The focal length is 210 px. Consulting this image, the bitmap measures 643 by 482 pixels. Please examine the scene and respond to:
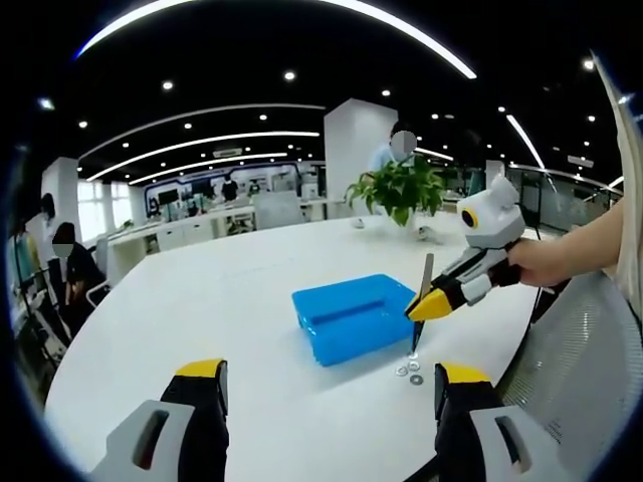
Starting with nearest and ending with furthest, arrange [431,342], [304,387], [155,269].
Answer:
[304,387], [431,342], [155,269]

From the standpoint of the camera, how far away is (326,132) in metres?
3.437

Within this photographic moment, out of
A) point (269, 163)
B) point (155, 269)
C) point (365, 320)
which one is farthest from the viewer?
point (269, 163)

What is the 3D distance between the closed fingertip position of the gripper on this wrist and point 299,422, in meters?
0.119

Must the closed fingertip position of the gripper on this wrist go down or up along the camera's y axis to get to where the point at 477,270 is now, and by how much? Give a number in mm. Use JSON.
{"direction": "up", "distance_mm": 49}

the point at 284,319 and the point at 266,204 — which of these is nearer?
the point at 284,319

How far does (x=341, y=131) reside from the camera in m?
3.039

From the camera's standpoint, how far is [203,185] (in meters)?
4.238

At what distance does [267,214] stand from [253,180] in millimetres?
3507

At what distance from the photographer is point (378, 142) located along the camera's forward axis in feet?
9.691

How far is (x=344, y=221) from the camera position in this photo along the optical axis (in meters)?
1.226

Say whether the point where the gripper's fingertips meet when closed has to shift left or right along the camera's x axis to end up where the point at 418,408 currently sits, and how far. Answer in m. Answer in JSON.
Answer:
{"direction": "right", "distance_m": 0.086}

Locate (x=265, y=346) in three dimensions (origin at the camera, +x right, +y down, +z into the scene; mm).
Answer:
(-97, 122, 276)

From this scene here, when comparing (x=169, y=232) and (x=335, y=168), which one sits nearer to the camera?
(x=169, y=232)

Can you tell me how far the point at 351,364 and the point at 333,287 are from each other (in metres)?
0.129

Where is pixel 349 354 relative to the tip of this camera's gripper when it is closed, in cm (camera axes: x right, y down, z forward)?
(1.7, 5.8, 13.0)

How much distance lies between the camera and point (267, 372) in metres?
0.231

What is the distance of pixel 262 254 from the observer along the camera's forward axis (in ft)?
2.282

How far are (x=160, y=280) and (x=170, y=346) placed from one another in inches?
14.97

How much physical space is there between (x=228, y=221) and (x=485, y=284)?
13.962 feet

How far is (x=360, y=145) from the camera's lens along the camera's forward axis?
9.435 feet

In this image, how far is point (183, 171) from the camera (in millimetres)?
3938

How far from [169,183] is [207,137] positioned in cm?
163.8

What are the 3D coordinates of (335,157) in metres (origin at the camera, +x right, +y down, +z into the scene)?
(0.034, -1.796, 3.327)

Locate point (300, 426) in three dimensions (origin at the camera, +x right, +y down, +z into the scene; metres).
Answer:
(-0.032, 0.162, 0.160)

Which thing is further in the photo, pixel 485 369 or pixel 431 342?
pixel 431 342

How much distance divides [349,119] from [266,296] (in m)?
3.345
